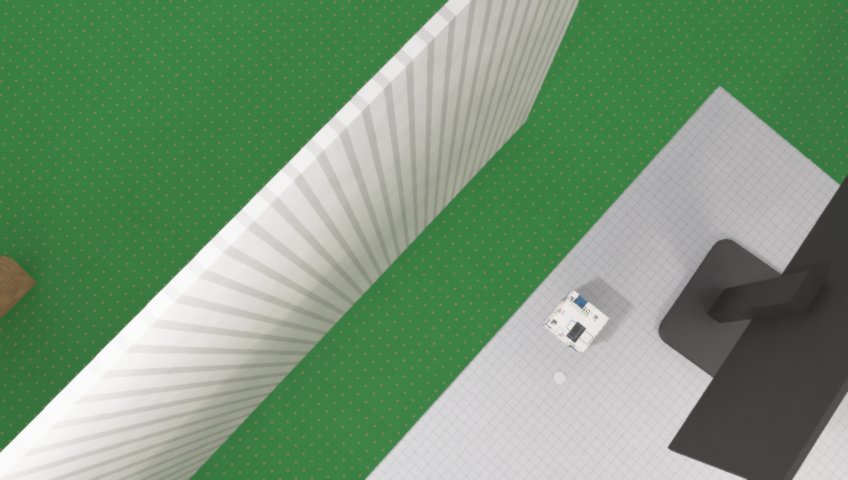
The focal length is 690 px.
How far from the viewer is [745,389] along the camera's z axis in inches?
36.94

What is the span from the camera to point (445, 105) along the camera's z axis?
1152 mm

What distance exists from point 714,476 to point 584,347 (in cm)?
31.7

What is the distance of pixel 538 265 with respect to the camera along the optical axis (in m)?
2.067

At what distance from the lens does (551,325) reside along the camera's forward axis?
1.138m

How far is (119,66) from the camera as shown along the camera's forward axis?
2.167 meters

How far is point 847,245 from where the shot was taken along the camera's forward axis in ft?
3.110

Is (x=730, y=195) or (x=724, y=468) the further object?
(x=730, y=195)

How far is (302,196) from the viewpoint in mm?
891

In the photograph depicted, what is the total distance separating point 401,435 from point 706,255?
1090 millimetres

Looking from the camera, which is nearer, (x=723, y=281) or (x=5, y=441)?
(x=723, y=281)

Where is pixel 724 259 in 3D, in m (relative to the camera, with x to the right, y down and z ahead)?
(0.526, 0.034, 1.210)

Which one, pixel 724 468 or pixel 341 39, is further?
pixel 341 39

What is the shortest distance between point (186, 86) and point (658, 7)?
59.60 inches

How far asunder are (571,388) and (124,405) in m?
0.703

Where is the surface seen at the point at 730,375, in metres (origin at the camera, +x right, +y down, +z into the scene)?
(0.449, 0.198, 1.012)

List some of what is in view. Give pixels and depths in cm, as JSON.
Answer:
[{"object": "monitor", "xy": [771, 356], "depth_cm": 93.3}]

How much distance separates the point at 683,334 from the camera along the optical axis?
1.188 meters
